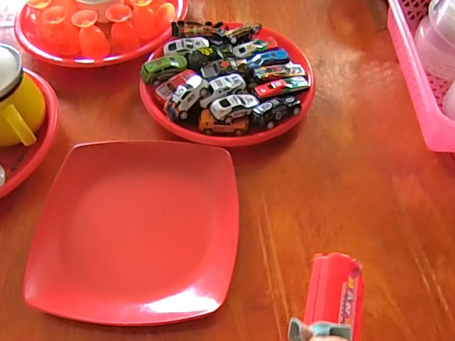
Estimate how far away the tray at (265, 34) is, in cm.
53.9
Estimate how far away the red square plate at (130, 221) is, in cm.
43.2
